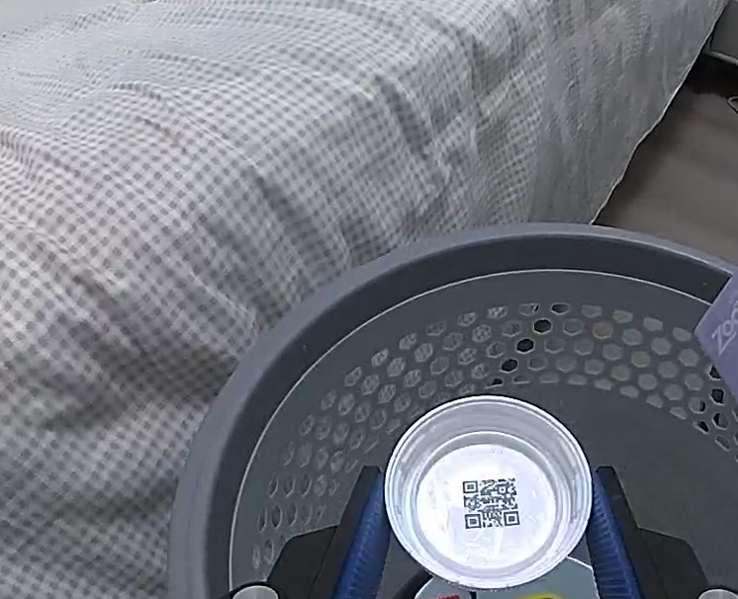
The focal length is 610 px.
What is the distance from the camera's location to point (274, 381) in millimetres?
209

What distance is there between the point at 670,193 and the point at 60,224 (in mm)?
1024

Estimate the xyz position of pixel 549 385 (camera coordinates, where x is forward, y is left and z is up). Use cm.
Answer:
(29.3, -9.0, -4.3)

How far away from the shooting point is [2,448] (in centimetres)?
19.0

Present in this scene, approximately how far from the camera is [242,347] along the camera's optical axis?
27.2cm

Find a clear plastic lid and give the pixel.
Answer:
(489, 503)

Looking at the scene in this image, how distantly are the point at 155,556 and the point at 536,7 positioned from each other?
1.435 feet

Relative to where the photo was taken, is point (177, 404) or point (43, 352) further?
point (177, 404)

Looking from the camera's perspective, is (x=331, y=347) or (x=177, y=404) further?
(x=177, y=404)

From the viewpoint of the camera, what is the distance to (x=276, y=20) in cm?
33.8

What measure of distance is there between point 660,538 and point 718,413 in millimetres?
201

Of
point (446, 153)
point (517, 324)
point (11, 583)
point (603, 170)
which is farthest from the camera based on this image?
point (603, 170)

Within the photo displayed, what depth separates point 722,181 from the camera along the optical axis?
101.8 cm

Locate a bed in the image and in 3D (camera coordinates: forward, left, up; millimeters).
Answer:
[88, 121], at (269, 141, 88)

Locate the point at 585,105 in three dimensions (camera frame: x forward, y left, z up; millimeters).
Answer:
(563, -209, 199)

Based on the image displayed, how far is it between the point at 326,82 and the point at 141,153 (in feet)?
0.337

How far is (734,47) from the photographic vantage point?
1.137 m

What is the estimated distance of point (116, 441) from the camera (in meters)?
0.233

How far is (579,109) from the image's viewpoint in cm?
55.4

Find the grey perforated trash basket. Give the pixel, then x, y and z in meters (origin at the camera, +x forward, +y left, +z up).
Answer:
(286,387), at (0.217, 0.030, -0.031)
